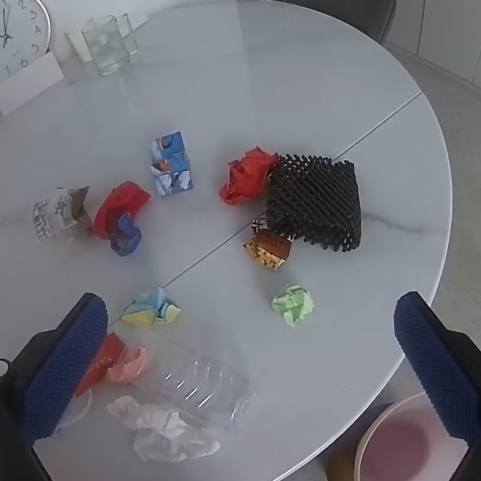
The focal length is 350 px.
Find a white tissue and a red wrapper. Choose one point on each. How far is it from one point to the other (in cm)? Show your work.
White tissue: at (164, 436), depth ≈ 25.2 cm
Red wrapper: at (249, 174), depth ≈ 42.3 cm
Difference across the image ≈ 25.4 cm
Depth difference = 42.3 - 25.2 = 17.1 cm
Total distance = sqrt(difference across the image^2 + depth difference^2) = sqrt(25.4^2 + 17.1^2) = 30.6 cm
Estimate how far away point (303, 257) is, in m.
0.386
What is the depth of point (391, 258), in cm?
36.8
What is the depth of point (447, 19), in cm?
153.8
